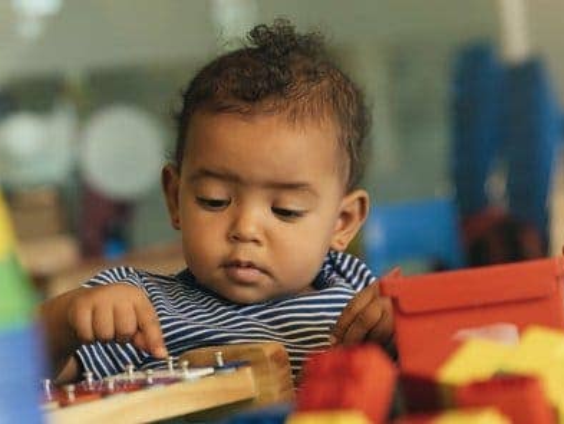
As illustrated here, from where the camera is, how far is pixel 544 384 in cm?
51

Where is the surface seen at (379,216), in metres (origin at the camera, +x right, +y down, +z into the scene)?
(0.27, 0.01, 4.11)

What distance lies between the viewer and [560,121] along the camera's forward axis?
15.6 ft

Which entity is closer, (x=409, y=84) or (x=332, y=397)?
(x=332, y=397)

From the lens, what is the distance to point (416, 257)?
4.10 m

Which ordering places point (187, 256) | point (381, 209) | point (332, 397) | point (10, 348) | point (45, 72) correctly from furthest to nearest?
1. point (45, 72)
2. point (381, 209)
3. point (187, 256)
4. point (332, 397)
5. point (10, 348)

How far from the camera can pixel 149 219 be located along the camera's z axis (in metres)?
5.74

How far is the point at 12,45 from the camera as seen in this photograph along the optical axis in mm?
5634

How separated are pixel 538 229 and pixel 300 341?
3617 millimetres

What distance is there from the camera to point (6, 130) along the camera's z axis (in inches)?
225

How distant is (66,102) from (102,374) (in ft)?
15.7

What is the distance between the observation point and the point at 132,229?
18.9 feet

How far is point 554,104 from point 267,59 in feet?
11.9

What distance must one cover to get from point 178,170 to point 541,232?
351 cm

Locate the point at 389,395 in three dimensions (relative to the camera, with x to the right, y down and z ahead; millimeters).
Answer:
(35, 60, 480)

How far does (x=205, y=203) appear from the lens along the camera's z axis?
108 centimetres

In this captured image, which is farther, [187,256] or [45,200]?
[45,200]

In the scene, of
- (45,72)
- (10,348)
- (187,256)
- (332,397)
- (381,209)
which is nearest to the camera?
(10,348)

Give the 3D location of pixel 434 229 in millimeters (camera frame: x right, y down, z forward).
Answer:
(426, 48, 4147)

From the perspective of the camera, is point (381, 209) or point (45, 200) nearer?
point (381, 209)

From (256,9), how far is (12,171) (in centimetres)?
114

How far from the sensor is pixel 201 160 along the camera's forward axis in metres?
1.11

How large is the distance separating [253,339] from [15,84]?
189 inches
